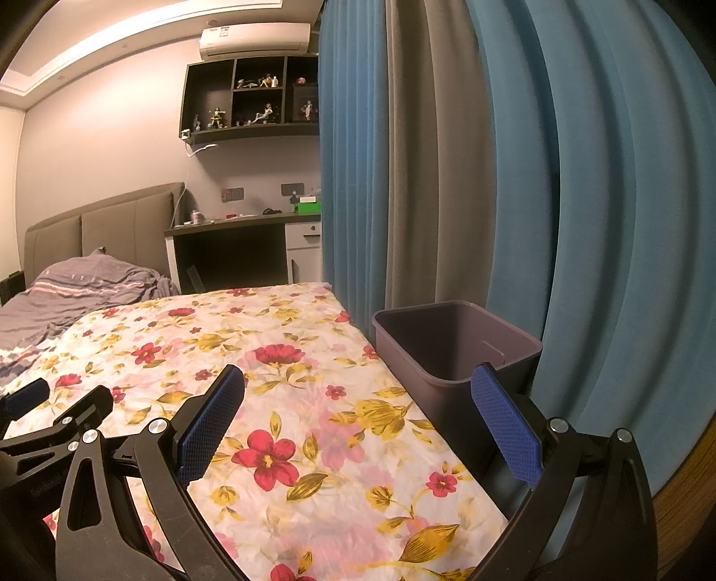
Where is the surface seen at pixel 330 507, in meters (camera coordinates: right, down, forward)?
(-0.023, 0.188, 0.188)

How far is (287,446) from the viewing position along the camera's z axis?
0.844ft

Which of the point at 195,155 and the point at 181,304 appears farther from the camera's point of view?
the point at 195,155

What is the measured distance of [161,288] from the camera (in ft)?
4.190

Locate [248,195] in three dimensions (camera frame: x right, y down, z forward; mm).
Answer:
(-804, -722, 1873)

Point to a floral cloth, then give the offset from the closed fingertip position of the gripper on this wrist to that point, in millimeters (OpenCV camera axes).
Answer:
(278, 358), offset (-126, 69, 297)

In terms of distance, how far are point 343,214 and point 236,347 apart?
0.792 metres

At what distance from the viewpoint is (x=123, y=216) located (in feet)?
4.507

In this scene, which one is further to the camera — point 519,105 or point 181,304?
point 181,304

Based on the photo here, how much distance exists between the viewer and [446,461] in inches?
9.18

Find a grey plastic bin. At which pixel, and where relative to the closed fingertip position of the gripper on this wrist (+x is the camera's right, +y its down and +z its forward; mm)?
(452, 349), offset (212, 88, 446)

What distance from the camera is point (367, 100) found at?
708 millimetres

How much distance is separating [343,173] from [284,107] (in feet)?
3.209

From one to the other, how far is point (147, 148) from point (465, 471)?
2.448m

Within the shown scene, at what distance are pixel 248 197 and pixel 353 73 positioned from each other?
1338 millimetres

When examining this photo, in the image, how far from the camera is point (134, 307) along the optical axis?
61.6 cm

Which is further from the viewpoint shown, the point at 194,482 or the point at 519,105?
the point at 519,105

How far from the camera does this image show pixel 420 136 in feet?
1.734

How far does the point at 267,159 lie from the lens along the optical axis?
1.824m
